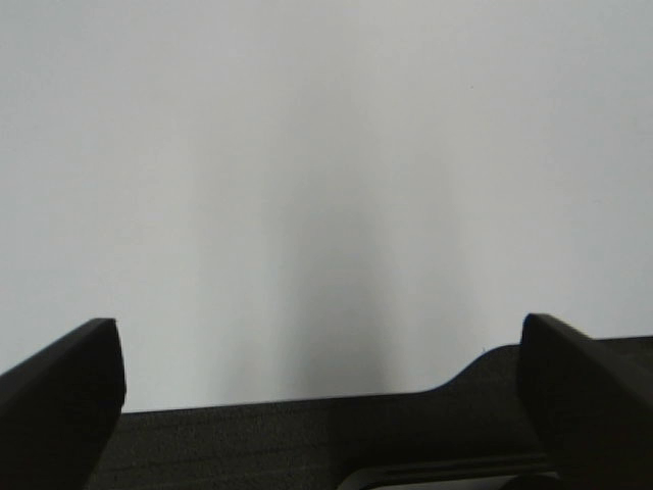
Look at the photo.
distance from camera to the point at (107, 16)?
About 35.3 centimeters from the camera.

Camera-to-point at (104, 184) range?
I'd estimate 32.3 centimeters.

Taking depth into account, what's the distance between the point at (119, 214) and the point at (107, 16)?
~14.3 centimeters

please estimate depth for the point at (459, 109)
34.8 centimeters or so.

How far does the camera sit from the point at (264, 256)?
About 31.7 centimeters from the camera.

Along the viewing direction, how far away is the point at (119, 214)?
Depth: 31.9 centimeters.

